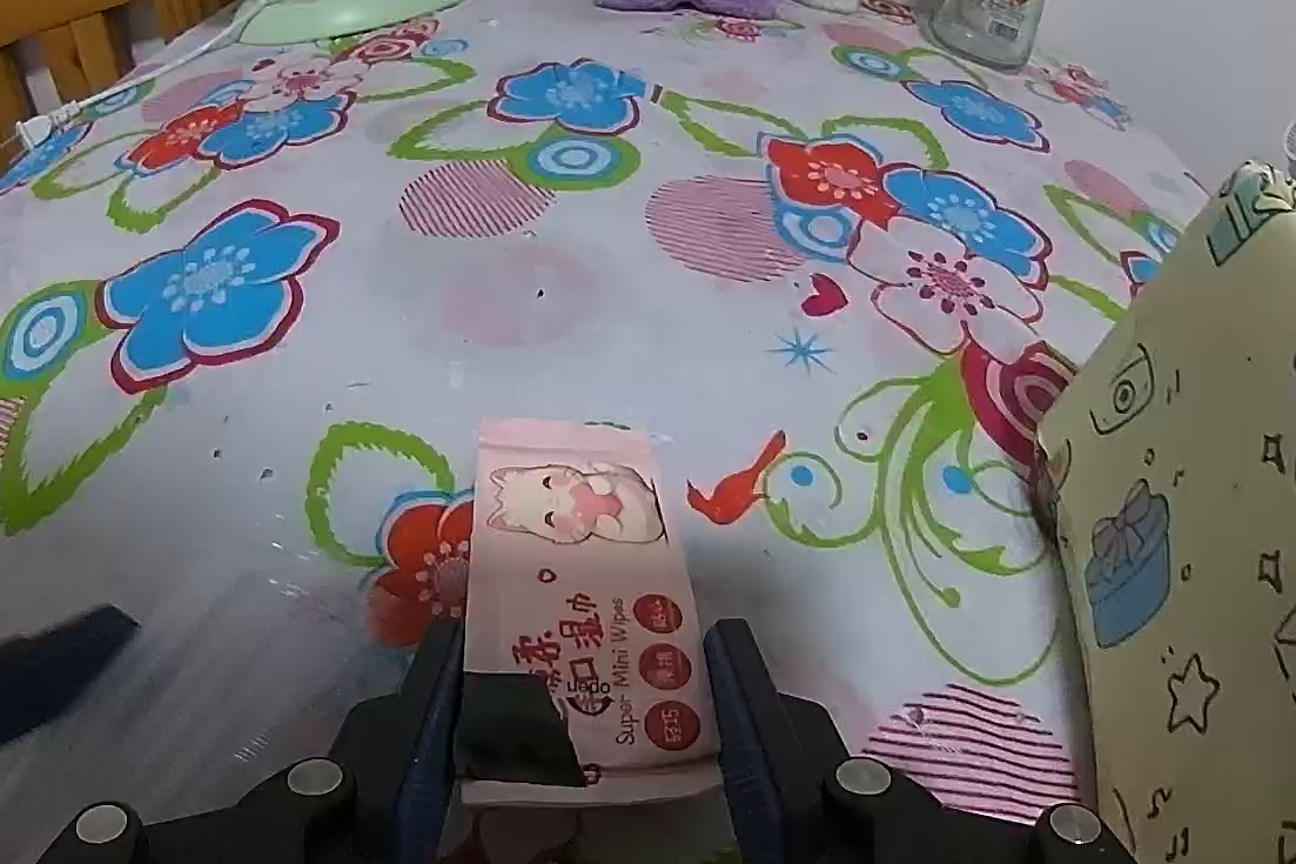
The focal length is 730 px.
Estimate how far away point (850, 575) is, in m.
0.147
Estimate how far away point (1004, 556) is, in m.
0.149
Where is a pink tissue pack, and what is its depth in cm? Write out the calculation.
Pixel: (582, 598)
Endpoints: (466, 611), (695, 614)
Size in the image = sqrt((695 - 466)^2 + (614 - 611)^2) = 229 px
Physical size ≈ 3.9 cm
Depth = focal length * physical size / size in the image = 730 * 3.9 / 229 = 12.4 cm
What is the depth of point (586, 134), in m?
0.269
